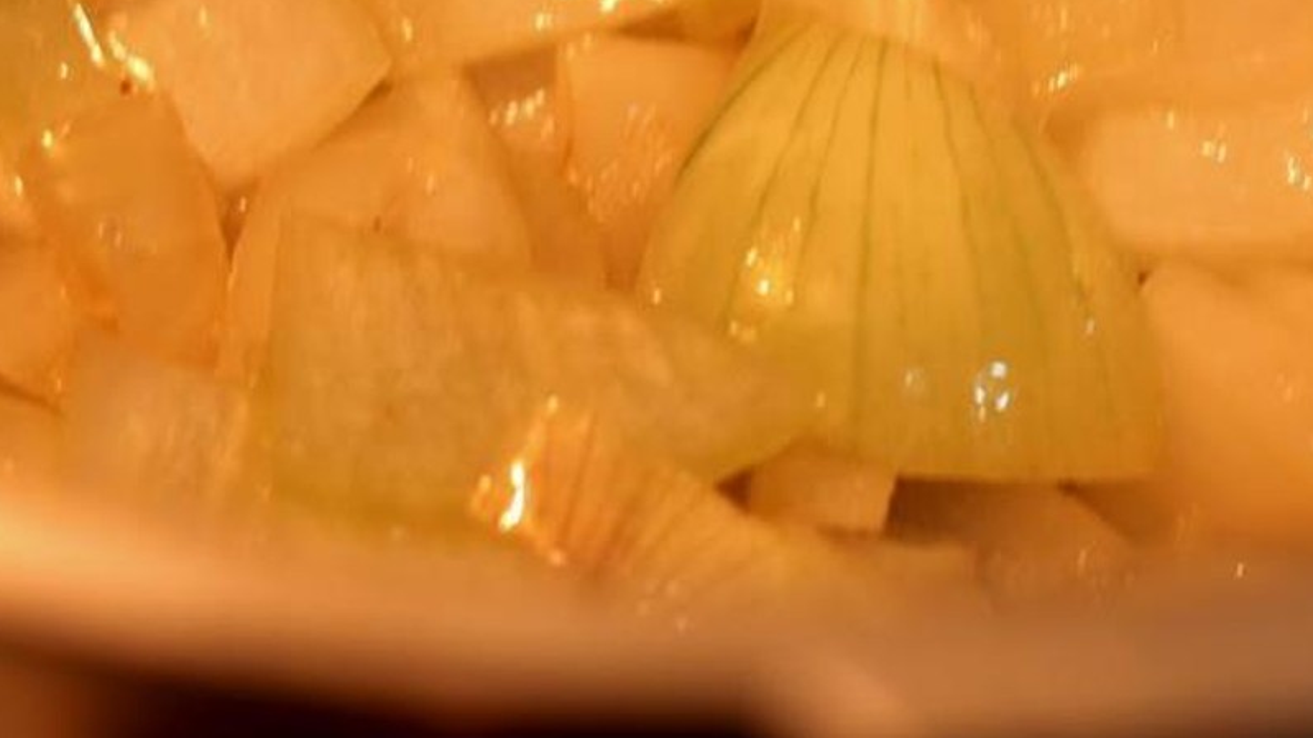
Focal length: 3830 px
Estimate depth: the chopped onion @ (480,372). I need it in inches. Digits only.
8.0
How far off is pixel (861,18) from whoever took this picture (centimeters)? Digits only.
22.6
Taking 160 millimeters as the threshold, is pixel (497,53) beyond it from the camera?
Yes.
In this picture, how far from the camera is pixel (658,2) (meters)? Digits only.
0.233
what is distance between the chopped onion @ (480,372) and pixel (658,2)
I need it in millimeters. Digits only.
36
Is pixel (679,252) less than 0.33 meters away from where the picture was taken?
Yes.
